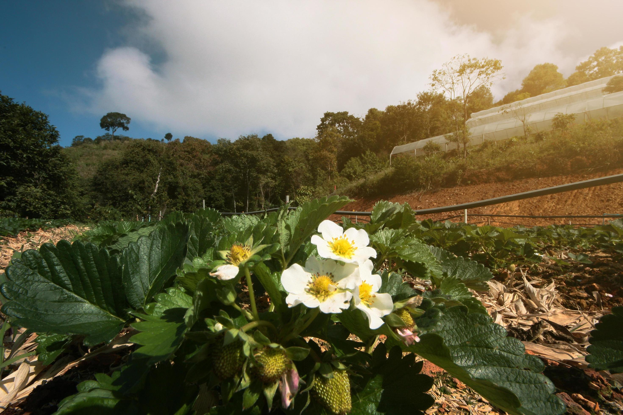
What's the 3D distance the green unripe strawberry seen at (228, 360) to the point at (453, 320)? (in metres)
0.120 metres
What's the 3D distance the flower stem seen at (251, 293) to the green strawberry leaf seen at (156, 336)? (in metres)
0.043 metres
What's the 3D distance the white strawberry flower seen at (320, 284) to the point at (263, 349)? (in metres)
0.034 metres
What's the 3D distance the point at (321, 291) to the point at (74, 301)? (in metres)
0.147 metres
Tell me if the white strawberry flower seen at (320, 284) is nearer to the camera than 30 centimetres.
yes
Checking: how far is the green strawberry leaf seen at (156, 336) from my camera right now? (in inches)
5.8 inches
